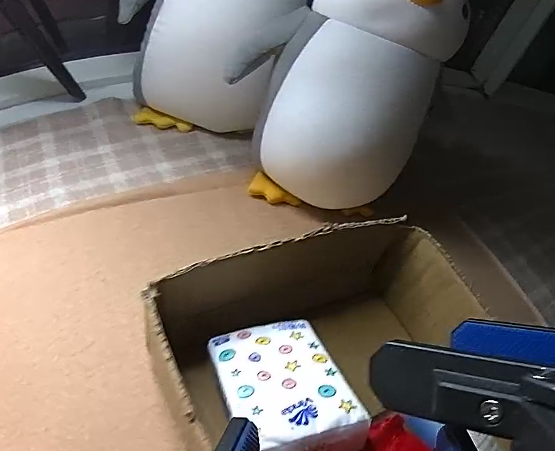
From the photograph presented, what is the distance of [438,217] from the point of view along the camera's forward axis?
1.244 ft

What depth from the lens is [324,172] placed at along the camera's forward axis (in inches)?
11.49

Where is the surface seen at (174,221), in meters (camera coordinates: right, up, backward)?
(-0.073, 0.005, -0.295)

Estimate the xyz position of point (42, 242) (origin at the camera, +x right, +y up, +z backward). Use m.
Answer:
(-0.159, -0.003, -0.256)

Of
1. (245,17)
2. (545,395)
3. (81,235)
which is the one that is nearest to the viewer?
(545,395)

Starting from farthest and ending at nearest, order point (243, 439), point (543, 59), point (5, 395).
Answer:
point (543, 59)
point (5, 395)
point (243, 439)

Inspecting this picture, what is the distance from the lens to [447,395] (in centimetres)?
8.2

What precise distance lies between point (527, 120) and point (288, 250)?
761mm

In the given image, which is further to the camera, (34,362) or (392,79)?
(392,79)

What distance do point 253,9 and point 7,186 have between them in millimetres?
228

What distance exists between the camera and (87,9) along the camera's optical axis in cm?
35.7

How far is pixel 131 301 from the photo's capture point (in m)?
0.242

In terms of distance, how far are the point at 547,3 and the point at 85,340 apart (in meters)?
0.847

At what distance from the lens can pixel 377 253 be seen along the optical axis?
25.8cm

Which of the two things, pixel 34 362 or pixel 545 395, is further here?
pixel 34 362

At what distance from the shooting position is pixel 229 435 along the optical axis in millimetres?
106

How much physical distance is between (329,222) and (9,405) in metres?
0.258

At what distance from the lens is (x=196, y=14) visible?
0.304 meters

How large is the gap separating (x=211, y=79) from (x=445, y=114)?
395mm

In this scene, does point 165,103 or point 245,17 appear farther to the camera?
point 165,103

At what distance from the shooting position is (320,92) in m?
0.264

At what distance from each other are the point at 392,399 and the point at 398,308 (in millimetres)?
175

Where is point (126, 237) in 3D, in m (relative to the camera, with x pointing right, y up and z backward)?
(-0.102, -0.004, -0.275)
